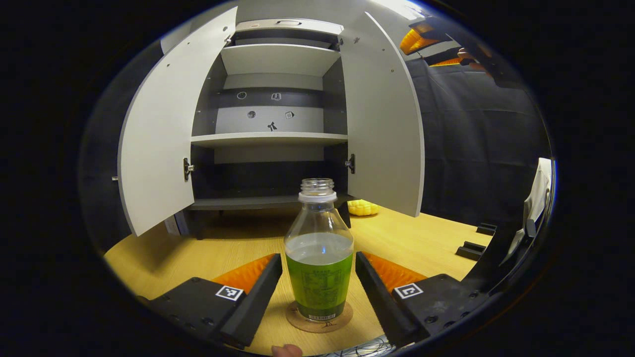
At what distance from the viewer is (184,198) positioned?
29.3 centimetres

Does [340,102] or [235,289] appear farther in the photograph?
[340,102]

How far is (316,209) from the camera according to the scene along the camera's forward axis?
5.26 inches

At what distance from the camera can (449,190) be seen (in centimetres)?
94.7

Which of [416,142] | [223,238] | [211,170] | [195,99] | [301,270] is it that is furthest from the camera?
[211,170]

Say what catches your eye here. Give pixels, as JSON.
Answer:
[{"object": "coaster", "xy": [321, 327]}]

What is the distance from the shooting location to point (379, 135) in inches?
13.07

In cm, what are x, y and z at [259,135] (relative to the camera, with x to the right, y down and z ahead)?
(-15.2, -13.5, 38.3)

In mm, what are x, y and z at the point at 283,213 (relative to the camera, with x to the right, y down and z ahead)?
(-146, 165, 670)

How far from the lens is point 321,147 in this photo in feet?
2.18

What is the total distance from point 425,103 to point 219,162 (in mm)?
1543

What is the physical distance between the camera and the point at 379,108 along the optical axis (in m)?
0.32

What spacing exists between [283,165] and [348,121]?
0.34m

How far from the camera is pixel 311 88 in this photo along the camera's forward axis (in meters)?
0.68

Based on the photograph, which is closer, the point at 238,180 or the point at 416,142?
the point at 416,142

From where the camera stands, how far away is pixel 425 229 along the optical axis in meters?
0.45

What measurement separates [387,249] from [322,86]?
0.84 m

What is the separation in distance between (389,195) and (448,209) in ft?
3.68
